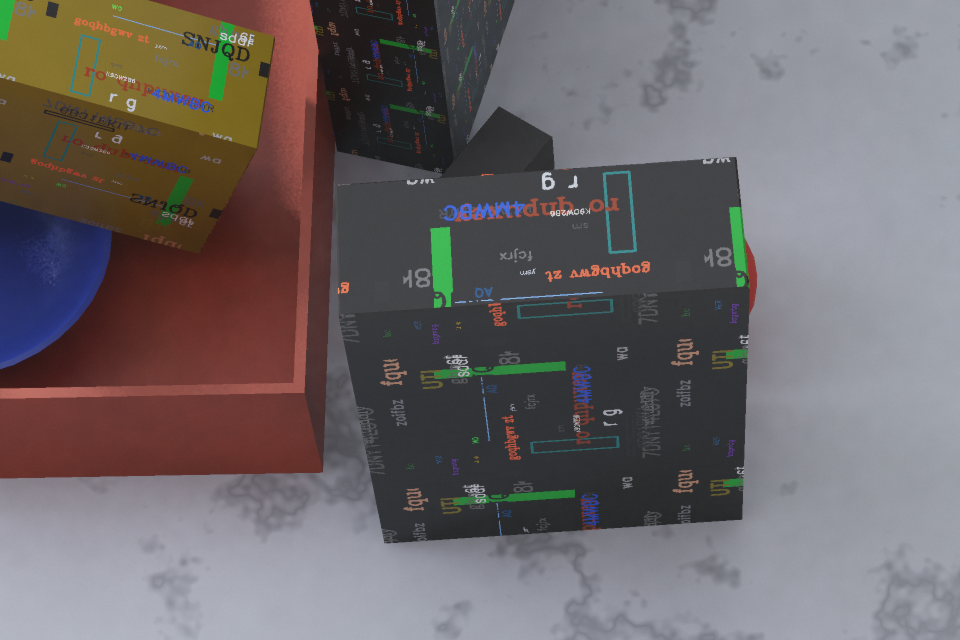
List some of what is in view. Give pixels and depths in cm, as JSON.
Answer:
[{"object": "box", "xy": [548, 347], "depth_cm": 120.3}]

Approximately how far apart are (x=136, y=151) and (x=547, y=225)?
0.233 m

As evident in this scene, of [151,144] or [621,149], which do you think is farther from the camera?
[621,149]

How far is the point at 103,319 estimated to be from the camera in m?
1.410

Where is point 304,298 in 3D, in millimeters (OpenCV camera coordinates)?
(-74, -9, 1326)

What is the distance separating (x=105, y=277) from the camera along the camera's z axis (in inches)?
55.91

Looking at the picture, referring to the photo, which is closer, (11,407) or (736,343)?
(736,343)

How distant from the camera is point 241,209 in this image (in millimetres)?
1433

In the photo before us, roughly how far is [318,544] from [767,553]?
0.193m

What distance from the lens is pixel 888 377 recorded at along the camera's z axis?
1375 millimetres

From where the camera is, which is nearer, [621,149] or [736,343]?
[736,343]

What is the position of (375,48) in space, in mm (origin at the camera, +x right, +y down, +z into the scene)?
(-45, -118, 1361)

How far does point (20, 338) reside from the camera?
139.9cm

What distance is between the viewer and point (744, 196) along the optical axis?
4.674 feet

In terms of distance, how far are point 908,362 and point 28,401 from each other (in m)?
0.383

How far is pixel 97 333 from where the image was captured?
55.36 inches

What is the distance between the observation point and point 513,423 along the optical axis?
49.49 inches

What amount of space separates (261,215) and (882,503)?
312 mm
